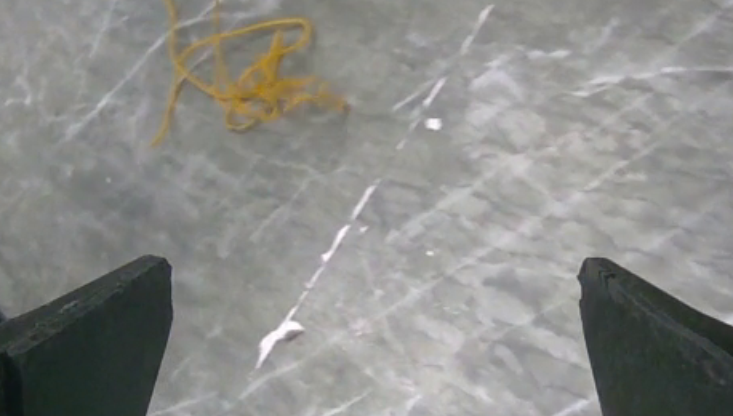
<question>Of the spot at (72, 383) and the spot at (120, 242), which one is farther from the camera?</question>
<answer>Of the pair the spot at (120, 242) and the spot at (72, 383), the one farther out is the spot at (120, 242).</answer>
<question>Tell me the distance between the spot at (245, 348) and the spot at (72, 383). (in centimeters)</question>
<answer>The straight-line distance between the spot at (245, 348) and the spot at (72, 383) is 26.5 centimeters.</answer>
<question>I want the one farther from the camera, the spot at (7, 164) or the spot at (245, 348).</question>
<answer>Checking the spot at (7, 164) against the spot at (245, 348), the farther from the camera turns out to be the spot at (7, 164).</answer>
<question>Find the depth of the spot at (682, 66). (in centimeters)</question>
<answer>In this image, the depth of the spot at (682, 66) is roughly 27.8 centimeters.</answer>
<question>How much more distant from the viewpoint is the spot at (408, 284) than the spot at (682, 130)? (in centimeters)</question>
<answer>The depth of the spot at (408, 284) exceeds that of the spot at (682, 130) by 5.0 centimeters.</answer>
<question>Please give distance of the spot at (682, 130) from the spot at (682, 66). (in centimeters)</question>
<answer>Between the spot at (682, 130) and the spot at (682, 66), the distance is 2.7 centimeters.</answer>
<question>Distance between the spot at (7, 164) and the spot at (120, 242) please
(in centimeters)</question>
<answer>A straight line from the spot at (7, 164) to the spot at (120, 242) would be 11.7 centimeters long.</answer>
